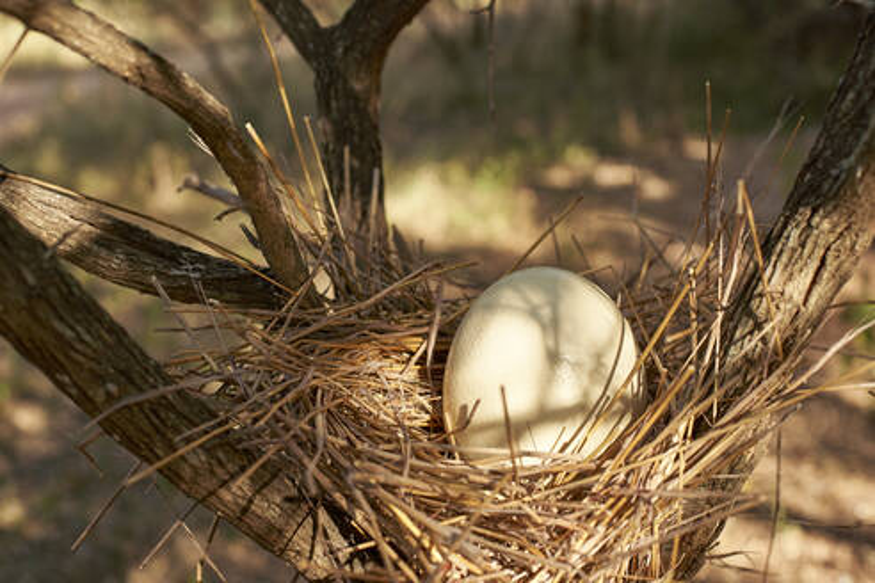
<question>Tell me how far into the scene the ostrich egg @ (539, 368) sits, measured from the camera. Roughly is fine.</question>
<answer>The z-distance from the camera to the ostrich egg @ (539, 368) is 0.70 metres.</answer>
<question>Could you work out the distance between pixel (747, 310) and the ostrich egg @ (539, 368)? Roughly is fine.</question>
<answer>From pixel (747, 310) to the ostrich egg @ (539, 368) it is 0.14 metres.</answer>
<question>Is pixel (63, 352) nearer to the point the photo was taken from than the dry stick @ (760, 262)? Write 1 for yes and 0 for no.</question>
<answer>1</answer>
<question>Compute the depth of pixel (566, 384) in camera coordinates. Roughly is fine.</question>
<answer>The z-distance from the camera to pixel (566, 384) is 0.70 metres.</answer>
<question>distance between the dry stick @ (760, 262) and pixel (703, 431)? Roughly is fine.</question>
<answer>Measured point to point, the dry stick @ (760, 262) and pixel (703, 431) are 0.11 metres apart.</answer>
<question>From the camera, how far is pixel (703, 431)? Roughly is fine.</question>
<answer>Pixel (703, 431) sits 0.65 metres from the camera.</answer>
